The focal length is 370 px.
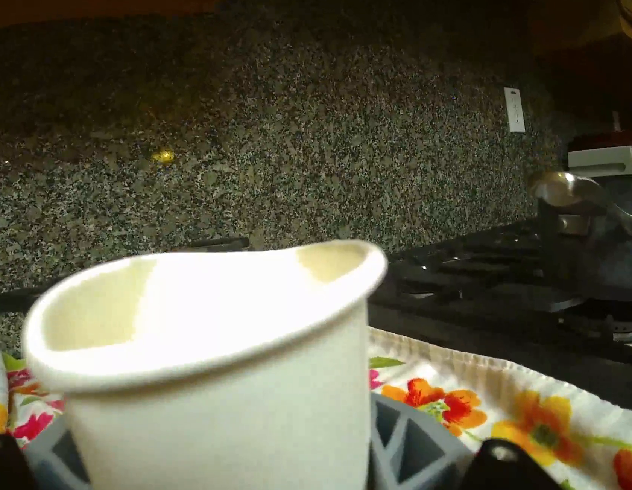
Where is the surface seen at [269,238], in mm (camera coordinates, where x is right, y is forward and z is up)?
(-73, 602, 12)

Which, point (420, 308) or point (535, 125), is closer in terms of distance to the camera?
point (420, 308)

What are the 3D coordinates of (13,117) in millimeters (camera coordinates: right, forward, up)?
(-390, 402, 179)

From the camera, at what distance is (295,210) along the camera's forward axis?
0.628 metres

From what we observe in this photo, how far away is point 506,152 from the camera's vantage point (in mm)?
935

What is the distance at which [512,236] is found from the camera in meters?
0.711

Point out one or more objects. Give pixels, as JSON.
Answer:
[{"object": "cup", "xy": [227, 433]}]

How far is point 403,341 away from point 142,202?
39.9 cm

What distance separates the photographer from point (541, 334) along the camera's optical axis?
10.73 inches

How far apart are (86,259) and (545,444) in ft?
1.717

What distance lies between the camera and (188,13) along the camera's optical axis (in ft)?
1.723

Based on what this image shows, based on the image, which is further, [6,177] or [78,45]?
[78,45]

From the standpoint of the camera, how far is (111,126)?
1.545 ft

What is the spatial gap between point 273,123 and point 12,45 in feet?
1.303

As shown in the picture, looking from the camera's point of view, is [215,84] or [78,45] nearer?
[78,45]

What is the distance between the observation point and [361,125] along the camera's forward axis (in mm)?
697

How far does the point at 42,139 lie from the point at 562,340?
0.598m

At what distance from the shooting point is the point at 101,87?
0.463 metres
